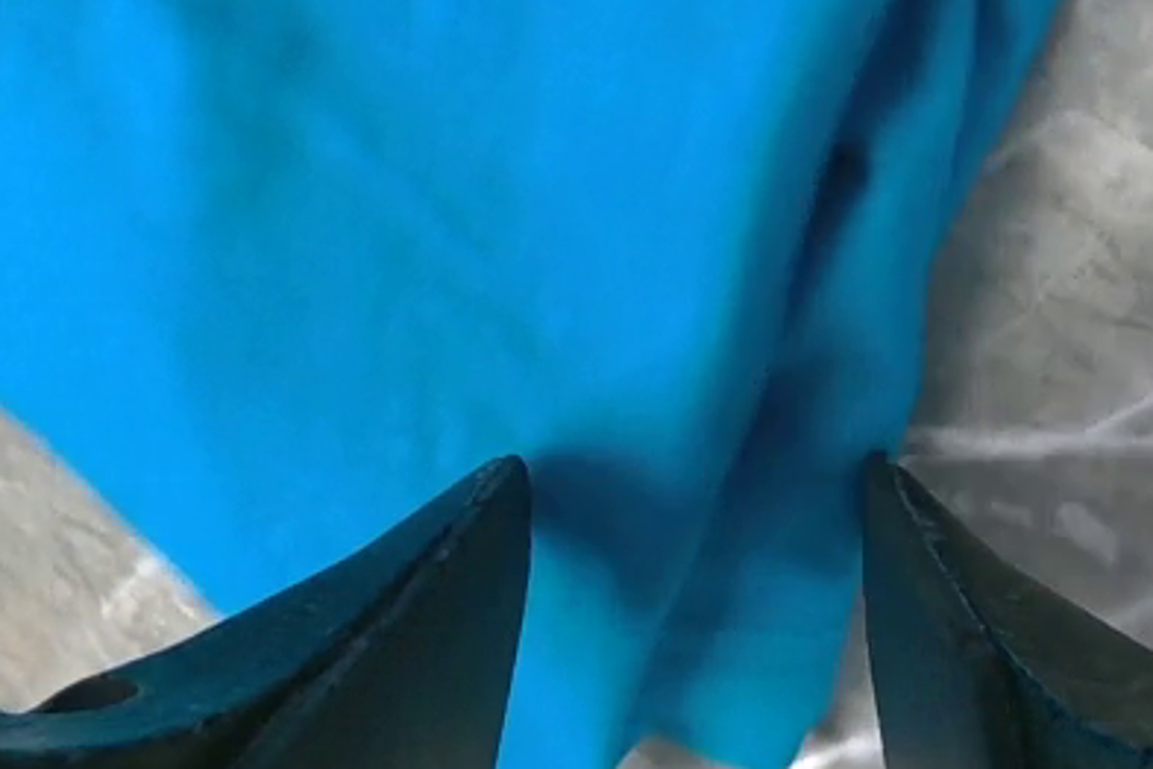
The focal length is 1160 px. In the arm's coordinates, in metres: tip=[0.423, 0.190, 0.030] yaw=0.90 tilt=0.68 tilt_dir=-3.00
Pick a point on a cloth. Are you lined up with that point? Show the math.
Cloth: at (368, 71)
Going straight down, the gripper lands at: (691, 486)
Gap right in the picture ≈ -0.043 m
Gap up in the picture ≈ 0.050 m
Picture right, in the arm's axes = (cos(yaw), sin(yaw)) = (cos(0.90), sin(0.90)) = (0.622, 0.783)
Picture up, in the arm's axes = (-sin(yaw), cos(yaw)) = (-0.783, 0.622)
Move = gap right * picture right + gap up * picture up = -0.043 * (0.622, 0.783) + 0.050 * (-0.783, 0.622) = (-0.066, -0.003) m
Target = tip + move = (0.423, 0.190) + (-0.066, -0.003) = (0.357, 0.187) m
Length of the move = sqrt((-0.066)^2 + (-0.003)^2) = 0.066 m
Lined up (within 0.02 m)? 0.066 >= 0.02, so no
